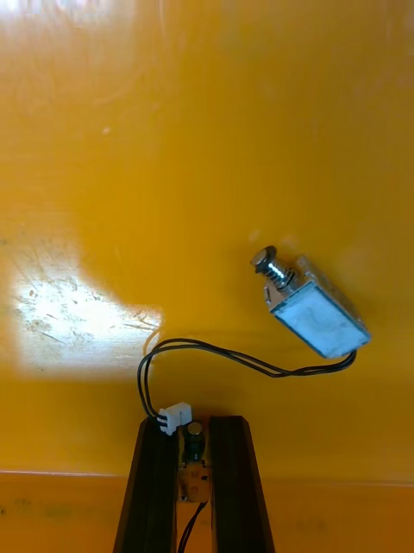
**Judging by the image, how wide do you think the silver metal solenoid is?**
13 millimeters

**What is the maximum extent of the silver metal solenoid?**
29 millimeters

